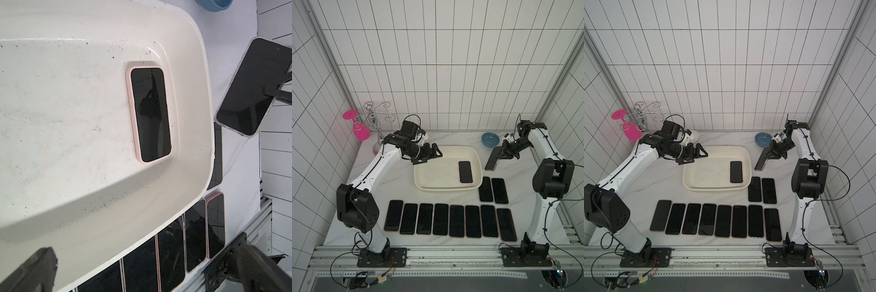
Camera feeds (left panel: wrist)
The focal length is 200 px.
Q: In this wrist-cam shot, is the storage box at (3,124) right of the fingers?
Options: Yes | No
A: No
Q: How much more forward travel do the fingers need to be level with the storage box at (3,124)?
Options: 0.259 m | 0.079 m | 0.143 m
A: 0.143 m
